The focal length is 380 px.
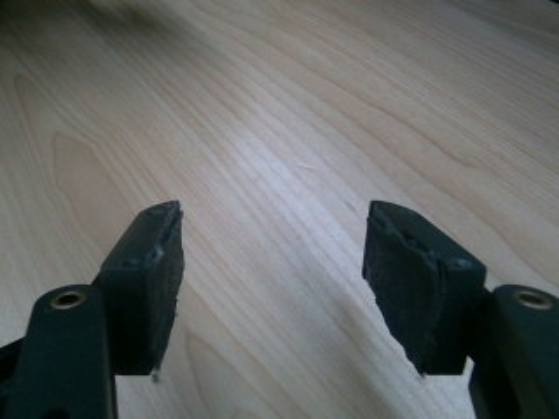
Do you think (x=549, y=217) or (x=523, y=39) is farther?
(x=523, y=39)

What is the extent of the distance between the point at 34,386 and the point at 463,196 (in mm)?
153

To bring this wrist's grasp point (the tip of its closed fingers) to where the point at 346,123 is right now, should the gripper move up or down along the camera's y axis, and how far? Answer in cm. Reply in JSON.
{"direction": "up", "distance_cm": 4.5}

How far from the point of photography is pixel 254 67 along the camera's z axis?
0.640ft

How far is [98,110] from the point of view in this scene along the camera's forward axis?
19.1 cm

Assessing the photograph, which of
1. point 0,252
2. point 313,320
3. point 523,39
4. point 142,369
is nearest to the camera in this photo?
point 142,369

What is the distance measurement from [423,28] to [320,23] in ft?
0.169

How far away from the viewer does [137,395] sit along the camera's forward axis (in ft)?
0.429

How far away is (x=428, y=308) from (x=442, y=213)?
0.289 feet

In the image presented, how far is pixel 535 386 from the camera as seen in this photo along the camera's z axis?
53 mm

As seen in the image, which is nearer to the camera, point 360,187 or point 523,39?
point 360,187

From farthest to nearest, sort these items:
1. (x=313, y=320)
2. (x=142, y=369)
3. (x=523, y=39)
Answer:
(x=523, y=39), (x=313, y=320), (x=142, y=369)

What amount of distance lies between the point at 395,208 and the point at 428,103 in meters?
0.103

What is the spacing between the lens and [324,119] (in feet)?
0.580

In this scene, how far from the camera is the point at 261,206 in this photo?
0.160 metres

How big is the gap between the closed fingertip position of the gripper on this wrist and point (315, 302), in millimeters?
42

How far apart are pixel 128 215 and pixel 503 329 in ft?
0.470

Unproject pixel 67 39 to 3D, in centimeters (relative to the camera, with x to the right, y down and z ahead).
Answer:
(-12.9, -10.4, 21.8)

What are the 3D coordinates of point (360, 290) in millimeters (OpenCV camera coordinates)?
(29, 30, 142)

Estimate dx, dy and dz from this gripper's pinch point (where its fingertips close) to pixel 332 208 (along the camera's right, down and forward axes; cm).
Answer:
(2.3, -0.7, 4.4)

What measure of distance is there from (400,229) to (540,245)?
9.2cm

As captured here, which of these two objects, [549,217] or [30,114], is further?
[30,114]

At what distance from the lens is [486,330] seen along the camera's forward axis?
0.224 feet

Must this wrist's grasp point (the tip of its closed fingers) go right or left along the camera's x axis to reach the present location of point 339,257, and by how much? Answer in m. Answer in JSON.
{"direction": "right", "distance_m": 0.025}

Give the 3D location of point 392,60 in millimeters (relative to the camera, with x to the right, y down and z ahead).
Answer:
(54, -72, 189)

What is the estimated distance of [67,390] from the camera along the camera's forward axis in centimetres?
4.7

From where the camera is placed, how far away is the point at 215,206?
161mm
